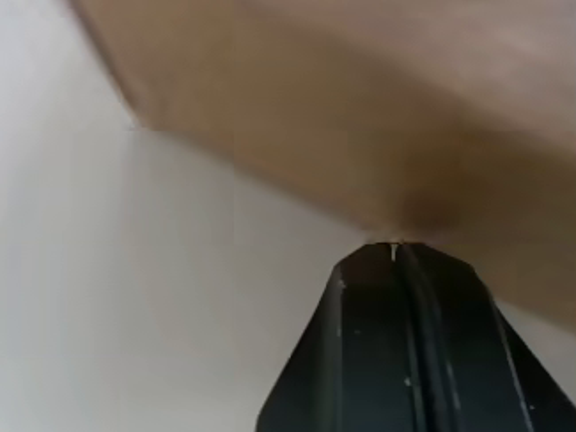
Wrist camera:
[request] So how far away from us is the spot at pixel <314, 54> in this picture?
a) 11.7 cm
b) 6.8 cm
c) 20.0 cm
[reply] b
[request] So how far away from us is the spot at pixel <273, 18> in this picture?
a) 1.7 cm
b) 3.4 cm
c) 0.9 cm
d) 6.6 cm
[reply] d
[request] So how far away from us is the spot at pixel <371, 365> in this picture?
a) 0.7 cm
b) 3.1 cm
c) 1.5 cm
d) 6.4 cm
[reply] d
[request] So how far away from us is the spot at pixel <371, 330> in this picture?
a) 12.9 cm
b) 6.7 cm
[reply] b
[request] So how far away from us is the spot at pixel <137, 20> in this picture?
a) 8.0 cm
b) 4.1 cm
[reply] a
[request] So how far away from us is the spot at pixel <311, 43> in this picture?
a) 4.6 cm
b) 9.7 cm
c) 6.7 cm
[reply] c
